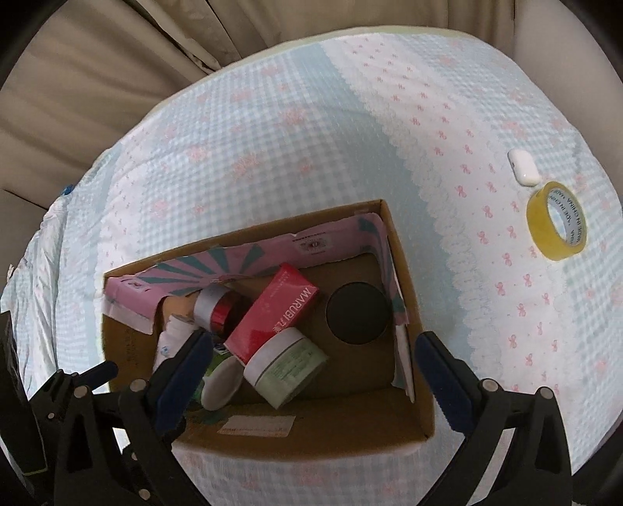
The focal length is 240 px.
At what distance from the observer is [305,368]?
17.7 centimetres

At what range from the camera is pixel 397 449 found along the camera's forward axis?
0.371 feet

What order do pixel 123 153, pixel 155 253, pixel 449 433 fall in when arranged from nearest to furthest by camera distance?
pixel 449 433 → pixel 155 253 → pixel 123 153

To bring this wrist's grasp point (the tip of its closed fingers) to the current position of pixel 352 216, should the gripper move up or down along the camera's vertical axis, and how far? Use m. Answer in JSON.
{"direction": "up", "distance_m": 0.071}

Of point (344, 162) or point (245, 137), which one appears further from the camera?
point (245, 137)

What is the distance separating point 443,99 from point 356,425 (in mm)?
429

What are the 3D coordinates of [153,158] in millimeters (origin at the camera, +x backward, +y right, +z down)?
(-384, -326, -221)

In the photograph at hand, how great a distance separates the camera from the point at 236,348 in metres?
0.21

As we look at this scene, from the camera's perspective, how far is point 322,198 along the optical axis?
0.27m

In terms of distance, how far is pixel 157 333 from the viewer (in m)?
0.27

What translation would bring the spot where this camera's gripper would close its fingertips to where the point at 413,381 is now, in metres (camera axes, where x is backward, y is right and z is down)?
(-0.006, 0.067, 0.041)

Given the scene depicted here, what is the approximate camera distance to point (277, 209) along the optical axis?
277 mm

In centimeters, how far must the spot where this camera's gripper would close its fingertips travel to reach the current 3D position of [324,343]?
10.4

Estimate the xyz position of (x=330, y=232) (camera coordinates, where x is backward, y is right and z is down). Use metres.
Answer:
(-0.181, 0.015, -0.025)

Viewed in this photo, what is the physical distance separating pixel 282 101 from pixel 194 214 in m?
0.23

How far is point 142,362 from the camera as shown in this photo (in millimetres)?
235

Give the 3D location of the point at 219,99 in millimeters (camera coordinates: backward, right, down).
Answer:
(-378, -188, -339)

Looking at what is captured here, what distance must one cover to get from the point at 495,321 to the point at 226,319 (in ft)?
0.90

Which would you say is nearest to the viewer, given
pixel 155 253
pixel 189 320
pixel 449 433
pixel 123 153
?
pixel 449 433

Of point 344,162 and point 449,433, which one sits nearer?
point 449,433

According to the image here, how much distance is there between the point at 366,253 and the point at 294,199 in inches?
4.23

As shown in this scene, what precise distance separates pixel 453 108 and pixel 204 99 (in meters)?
0.48

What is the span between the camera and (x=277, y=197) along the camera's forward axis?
0.28 m

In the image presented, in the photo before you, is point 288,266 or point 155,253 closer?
point 288,266

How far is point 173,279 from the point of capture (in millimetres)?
229

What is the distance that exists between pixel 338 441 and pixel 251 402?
124 millimetres

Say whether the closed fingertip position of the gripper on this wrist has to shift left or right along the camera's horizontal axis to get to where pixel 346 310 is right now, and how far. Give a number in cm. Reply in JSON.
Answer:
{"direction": "right", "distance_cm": 2.8}
